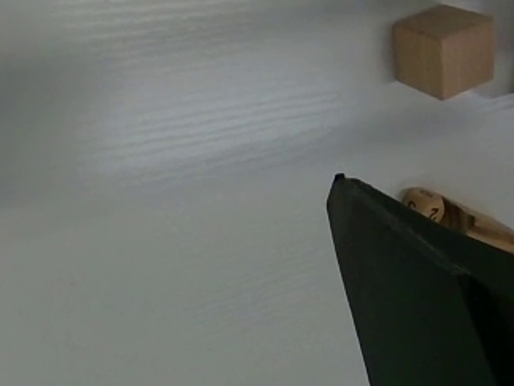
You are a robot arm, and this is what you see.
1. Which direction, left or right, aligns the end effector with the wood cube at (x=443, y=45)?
right
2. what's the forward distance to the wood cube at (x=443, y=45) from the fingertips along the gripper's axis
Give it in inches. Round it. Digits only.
4
